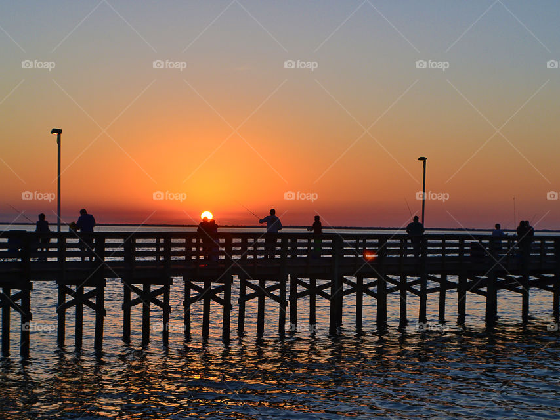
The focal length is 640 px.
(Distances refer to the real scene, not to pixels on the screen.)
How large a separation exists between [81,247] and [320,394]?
8020 mm

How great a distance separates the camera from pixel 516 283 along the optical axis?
2667 cm

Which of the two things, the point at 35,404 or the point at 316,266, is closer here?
the point at 35,404

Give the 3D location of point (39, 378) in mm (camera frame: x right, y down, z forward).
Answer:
(-5874, 4108, 15631)

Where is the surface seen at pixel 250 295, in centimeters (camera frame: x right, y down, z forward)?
(-99, 288, 2145)

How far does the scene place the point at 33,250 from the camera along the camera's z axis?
1804 cm

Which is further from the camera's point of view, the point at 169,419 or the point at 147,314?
the point at 147,314

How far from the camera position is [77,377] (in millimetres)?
15847

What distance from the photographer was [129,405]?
13.4m

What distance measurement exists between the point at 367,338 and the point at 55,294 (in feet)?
87.0

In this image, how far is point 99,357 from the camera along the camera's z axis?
59.6 ft

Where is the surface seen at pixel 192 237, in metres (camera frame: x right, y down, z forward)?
(-2.71, 0.84, 19.71)

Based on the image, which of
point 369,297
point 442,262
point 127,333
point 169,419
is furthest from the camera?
point 369,297

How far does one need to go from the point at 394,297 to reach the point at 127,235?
79.6 ft

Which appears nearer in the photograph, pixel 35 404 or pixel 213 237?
pixel 35 404

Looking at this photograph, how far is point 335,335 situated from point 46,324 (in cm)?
1238

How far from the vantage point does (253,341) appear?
21200 mm

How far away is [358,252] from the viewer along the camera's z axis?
23.0 m

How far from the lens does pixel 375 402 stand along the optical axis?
1390 cm

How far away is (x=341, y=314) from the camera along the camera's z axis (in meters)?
25.6

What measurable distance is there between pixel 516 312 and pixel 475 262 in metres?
7.29

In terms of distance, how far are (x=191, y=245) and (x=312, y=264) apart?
434 centimetres

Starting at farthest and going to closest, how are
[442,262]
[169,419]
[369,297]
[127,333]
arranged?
[369,297] > [442,262] > [127,333] > [169,419]
